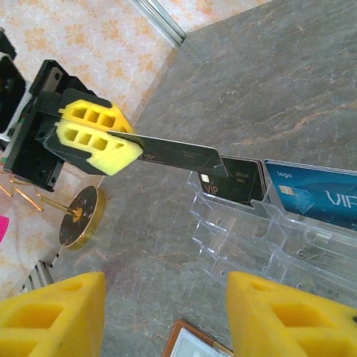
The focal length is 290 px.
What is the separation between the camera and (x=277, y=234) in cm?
25.2

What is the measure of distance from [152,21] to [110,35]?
13.2 centimetres

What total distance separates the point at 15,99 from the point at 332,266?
0.291 meters

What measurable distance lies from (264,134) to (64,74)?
0.886ft

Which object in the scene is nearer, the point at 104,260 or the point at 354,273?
the point at 354,273

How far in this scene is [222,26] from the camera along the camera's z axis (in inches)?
25.68

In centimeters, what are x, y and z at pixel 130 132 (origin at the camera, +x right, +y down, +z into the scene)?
(-3.7, -3.6, 22.2)

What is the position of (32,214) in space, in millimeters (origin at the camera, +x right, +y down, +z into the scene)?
(-369, 91, 717)

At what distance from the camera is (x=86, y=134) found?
21.6cm

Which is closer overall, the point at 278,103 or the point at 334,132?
the point at 334,132

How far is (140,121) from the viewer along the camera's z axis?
2.331 feet

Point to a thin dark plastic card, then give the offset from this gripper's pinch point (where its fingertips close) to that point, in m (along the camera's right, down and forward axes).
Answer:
(177, 155), offset (0.003, -0.051, 0.117)

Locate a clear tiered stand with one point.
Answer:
(282, 238)

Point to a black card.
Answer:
[233,180]

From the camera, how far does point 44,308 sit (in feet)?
0.229

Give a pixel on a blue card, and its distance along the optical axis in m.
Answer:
(341, 196), 0.190 m

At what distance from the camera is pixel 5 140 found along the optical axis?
0.748ft

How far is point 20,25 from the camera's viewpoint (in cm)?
62.2

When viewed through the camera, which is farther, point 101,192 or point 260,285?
point 101,192

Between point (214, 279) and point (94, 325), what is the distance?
28.9 cm

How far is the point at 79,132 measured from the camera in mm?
214
